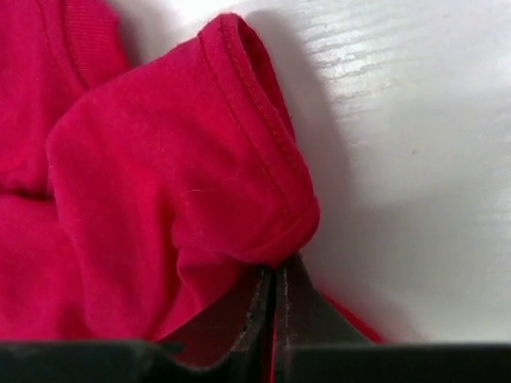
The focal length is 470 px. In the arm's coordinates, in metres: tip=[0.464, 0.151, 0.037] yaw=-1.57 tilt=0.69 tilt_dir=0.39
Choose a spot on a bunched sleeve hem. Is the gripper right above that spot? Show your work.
Bunched sleeve hem: pixel (257, 147)
Spot straight below the gripper: (285, 251)
Gap right in the picture ≈ 0.000 m
Gap up in the picture ≈ 0.037 m
Picture right, in the arm's axes = (cos(yaw), sin(yaw)) = (cos(-1.57), sin(-1.57)) = (0.001, -1.000)
Picture up, in the arm's axes = (-sin(yaw), cos(yaw)) = (1.000, 0.001)
Move = gap right × picture right + gap up × picture up = 0.000 × (0.001, -1.000) + 0.037 × (1.000, 0.001) = (0.037, 0.000) m
New position = tip + move = (0.464, 0.151) + (0.037, 0.000) = (0.501, 0.151) m
Length of the move = √(0.037² + 0.000²) = 0.037 m
Lined up (within 0.02 m)? 0.037 ≥ 0.02, so no
